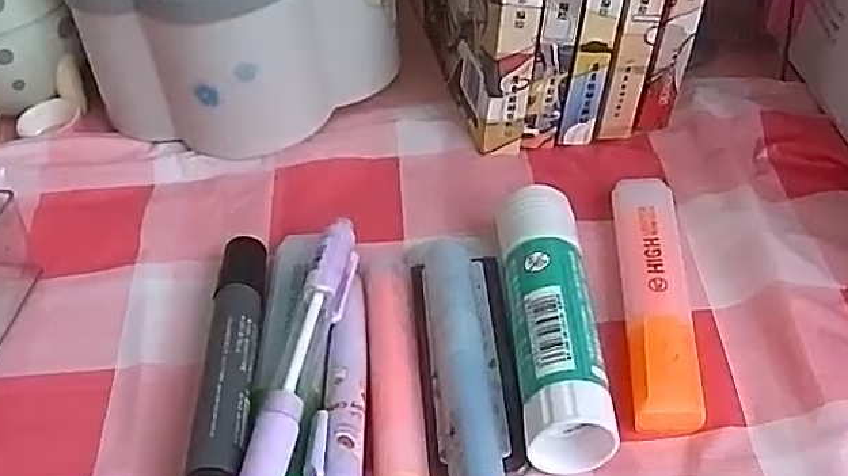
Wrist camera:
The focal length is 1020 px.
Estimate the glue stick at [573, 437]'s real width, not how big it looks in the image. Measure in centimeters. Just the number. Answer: 2.7
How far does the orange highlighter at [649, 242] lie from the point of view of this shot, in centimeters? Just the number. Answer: 36.6
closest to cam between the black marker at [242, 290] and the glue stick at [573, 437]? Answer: glue stick
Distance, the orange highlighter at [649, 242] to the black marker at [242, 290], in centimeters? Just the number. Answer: 15.3
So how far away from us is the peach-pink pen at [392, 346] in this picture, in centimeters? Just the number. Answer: 35.0
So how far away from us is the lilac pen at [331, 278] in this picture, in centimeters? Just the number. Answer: 36.6
